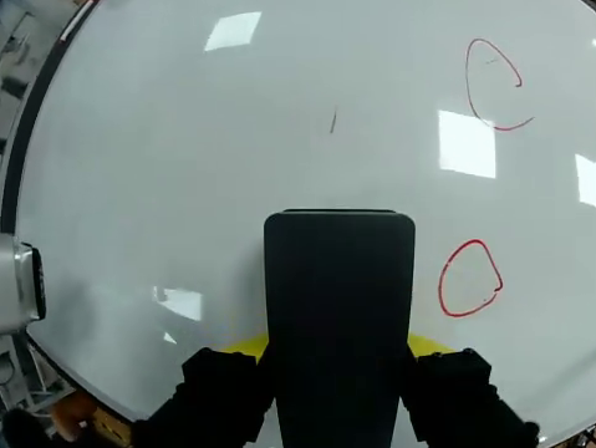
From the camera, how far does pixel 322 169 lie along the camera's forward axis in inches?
5.29

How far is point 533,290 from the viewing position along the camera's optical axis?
0.354 ft

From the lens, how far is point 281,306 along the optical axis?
81 mm

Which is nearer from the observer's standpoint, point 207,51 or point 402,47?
point 402,47

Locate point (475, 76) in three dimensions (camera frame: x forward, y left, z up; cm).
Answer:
(12.1, -11.1, 9.9)

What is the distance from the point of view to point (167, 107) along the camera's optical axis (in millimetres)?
155

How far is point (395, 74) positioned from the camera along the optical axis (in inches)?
5.14

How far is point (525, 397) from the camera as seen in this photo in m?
0.100

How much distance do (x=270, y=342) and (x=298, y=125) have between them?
0.362ft

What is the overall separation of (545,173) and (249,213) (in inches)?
7.39

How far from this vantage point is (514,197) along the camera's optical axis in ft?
0.374

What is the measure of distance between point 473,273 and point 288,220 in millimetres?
107

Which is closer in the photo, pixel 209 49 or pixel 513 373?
pixel 513 373

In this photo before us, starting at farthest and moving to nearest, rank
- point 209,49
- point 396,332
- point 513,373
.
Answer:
1. point 209,49
2. point 513,373
3. point 396,332

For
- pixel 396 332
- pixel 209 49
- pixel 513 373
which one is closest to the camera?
pixel 396 332

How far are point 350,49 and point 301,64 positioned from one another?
1.27 inches

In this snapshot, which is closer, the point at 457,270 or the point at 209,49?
the point at 457,270

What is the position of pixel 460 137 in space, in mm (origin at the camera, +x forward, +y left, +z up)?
(122, -91, 51)

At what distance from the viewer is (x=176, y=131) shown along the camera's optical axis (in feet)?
0.499

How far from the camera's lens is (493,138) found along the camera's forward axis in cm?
11.8

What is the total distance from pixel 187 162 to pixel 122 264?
3.39 inches

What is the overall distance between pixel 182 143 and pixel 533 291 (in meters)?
0.239

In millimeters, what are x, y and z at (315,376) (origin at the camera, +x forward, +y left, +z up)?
(79, -5, -52)
